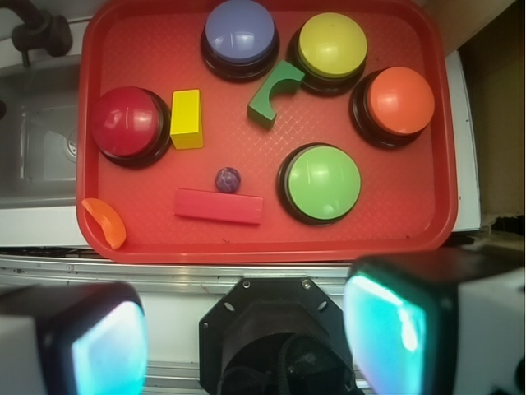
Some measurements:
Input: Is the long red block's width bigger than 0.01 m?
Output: yes
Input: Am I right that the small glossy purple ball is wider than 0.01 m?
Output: yes
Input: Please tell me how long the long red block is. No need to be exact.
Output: Best guess, 0.09 m.
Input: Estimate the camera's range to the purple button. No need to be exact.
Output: Roughly 0.27 m.
